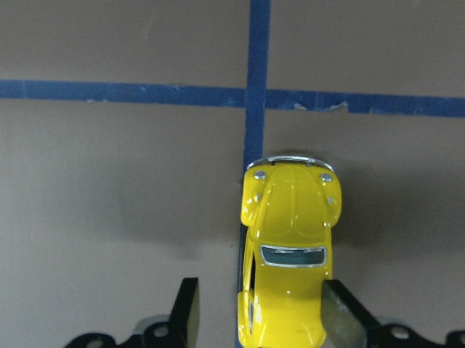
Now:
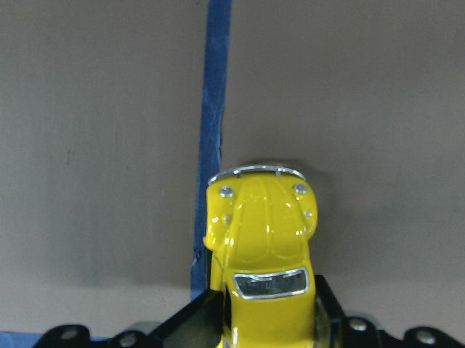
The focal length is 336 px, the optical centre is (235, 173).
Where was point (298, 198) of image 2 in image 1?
moved
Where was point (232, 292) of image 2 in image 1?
moved
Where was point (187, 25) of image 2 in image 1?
[225, 255]
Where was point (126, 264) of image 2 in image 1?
out of view
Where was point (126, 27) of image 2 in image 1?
[179, 257]
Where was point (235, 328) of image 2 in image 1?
moved
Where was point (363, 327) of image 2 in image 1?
on the gripper
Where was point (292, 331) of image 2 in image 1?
moved
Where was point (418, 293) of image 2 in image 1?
out of view
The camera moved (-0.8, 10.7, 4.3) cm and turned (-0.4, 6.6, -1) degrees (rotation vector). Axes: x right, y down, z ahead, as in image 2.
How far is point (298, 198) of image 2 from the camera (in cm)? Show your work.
In image 1: it moved, so can't triangulate
Estimated depth: about 13.8 cm
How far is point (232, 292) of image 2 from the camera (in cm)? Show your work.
In image 1: it moved, so can't triangulate
Estimated depth: about 12.2 cm
